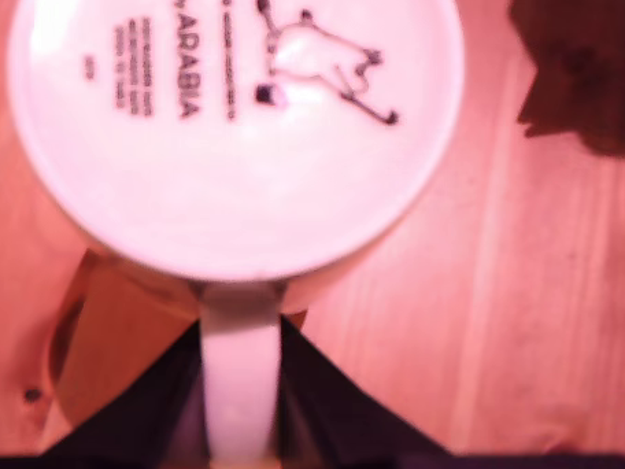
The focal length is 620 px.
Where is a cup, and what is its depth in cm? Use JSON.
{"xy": [235, 41], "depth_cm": 9.8}
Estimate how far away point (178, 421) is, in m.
0.092
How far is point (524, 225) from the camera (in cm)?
24.3
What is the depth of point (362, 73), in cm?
9.6
